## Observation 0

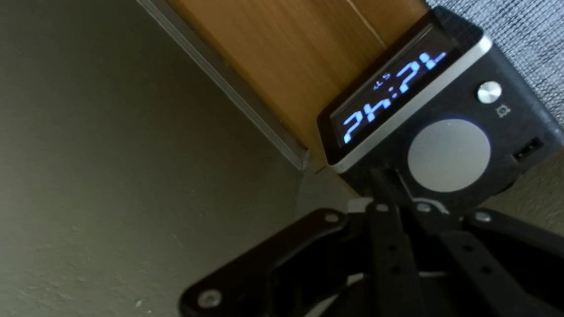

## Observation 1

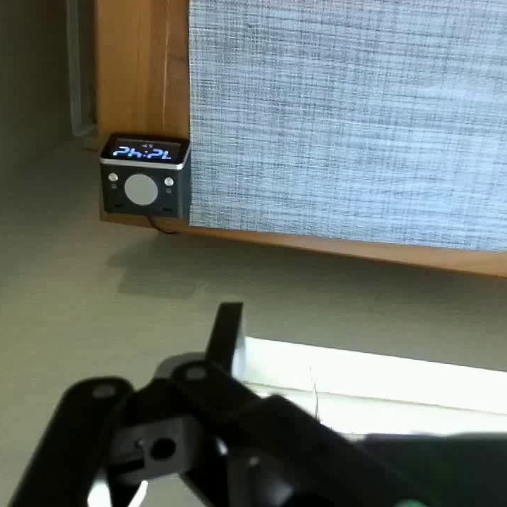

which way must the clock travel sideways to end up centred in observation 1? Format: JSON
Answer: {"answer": "right"}
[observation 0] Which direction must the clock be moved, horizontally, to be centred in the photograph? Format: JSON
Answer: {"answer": "left"}
